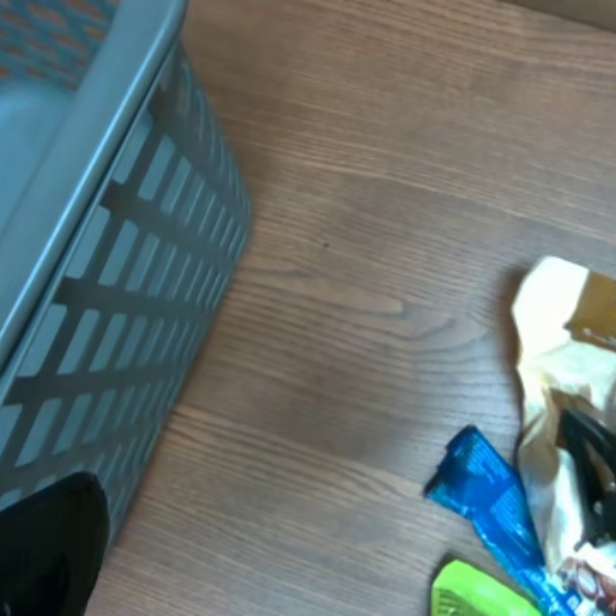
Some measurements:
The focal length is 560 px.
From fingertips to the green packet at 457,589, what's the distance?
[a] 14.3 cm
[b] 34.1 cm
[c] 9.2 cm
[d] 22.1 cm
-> [b] 34.1 cm
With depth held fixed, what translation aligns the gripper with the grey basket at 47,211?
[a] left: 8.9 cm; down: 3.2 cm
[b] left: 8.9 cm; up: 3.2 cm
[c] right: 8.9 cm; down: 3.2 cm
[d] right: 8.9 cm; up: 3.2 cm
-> [b] left: 8.9 cm; up: 3.2 cm
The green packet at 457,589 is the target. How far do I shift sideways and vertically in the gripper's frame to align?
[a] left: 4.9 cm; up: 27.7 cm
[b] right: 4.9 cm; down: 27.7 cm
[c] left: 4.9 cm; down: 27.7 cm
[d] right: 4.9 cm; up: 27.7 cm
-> [b] right: 4.9 cm; down: 27.7 cm
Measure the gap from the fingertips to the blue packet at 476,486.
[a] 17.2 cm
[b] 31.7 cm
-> [b] 31.7 cm
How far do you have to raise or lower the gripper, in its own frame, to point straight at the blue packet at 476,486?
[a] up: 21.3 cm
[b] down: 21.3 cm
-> [b] down: 21.3 cm
